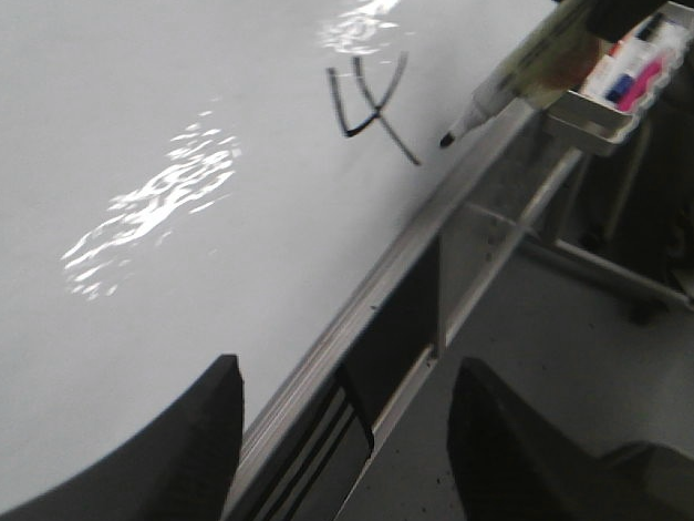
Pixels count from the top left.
the spot at 158,203 distance from viewpoint: 25.0 centimetres
the spot at 468,493 vs the spot at 73,397 nearer camera: the spot at 468,493
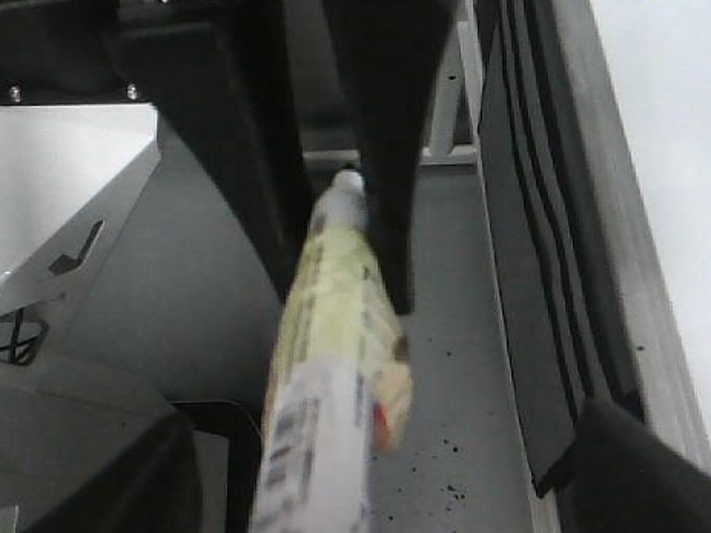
the spot at 441,335 distance from viewpoint: 119.5 centimetres
the spot at 529,337 vs the spot at 674,498 nearer camera: the spot at 674,498
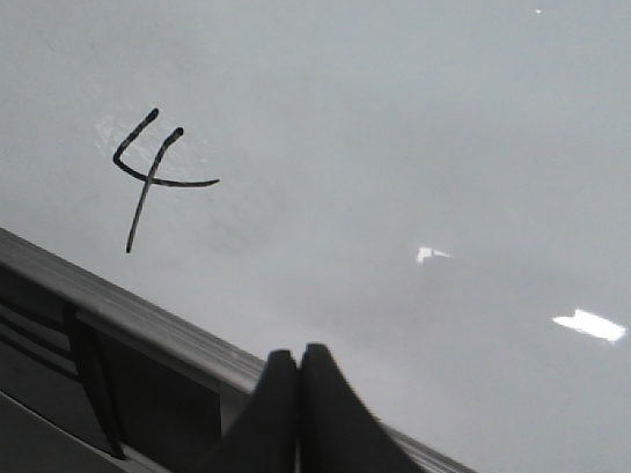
the spot at 295,187 distance from viewpoint: 29.0 centimetres
the spot at 393,264 vs the spot at 54,126 nearer camera: the spot at 393,264
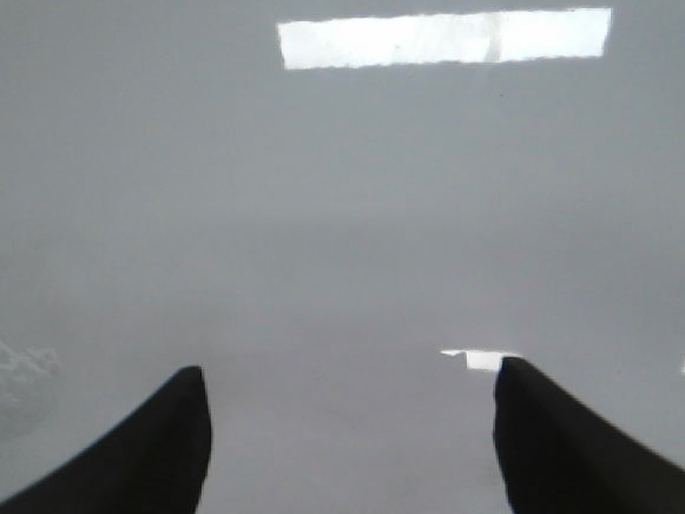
the spot at 442,107 distance from viewpoint: 30.4 centimetres
